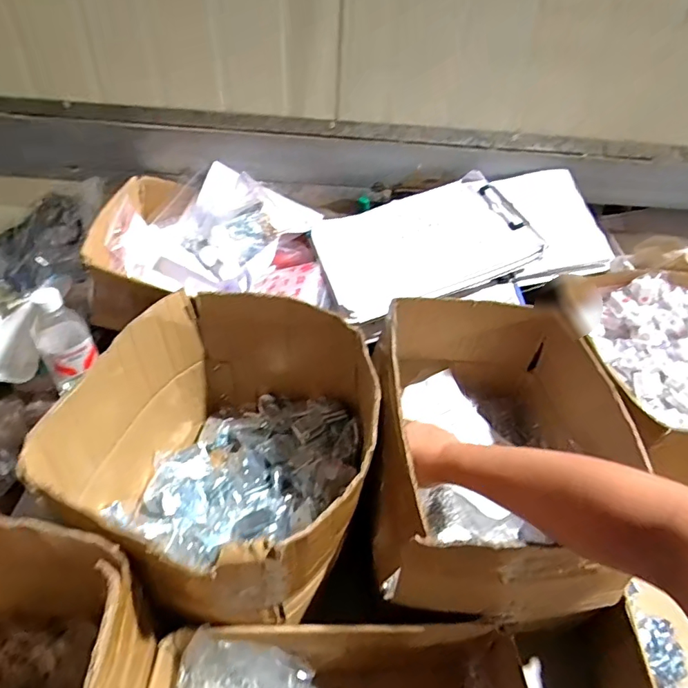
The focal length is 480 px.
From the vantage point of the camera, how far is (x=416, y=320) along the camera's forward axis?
2.062 ft

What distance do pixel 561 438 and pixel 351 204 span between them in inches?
20.17

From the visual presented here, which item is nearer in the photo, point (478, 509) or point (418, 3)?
point (478, 509)

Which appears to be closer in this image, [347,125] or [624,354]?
[624,354]

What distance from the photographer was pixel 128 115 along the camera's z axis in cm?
77.5

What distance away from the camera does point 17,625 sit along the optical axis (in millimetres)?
503

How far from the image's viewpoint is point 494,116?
80.3 cm

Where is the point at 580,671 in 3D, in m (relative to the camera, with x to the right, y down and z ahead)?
(0.272, 0.376, 0.555)

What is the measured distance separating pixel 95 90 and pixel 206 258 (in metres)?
0.305

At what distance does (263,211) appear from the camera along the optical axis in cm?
83.3

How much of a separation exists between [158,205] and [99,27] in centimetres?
26.2

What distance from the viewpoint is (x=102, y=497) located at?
570 millimetres

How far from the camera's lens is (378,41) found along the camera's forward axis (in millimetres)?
725

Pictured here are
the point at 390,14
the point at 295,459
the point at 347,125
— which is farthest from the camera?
the point at 347,125

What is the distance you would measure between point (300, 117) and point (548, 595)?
2.388 feet

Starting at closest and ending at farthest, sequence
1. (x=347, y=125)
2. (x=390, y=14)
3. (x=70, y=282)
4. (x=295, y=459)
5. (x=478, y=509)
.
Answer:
1. (x=478, y=509)
2. (x=295, y=459)
3. (x=390, y=14)
4. (x=347, y=125)
5. (x=70, y=282)

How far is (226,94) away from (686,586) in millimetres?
816

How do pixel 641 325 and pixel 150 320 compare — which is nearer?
pixel 150 320

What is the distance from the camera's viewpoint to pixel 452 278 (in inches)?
27.50

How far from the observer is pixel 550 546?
39.5 centimetres

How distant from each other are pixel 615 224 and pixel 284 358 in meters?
0.839

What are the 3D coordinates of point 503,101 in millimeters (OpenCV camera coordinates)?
(258, -392, 782)

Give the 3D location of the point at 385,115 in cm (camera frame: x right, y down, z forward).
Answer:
(6.9, -37.5, 79.4)
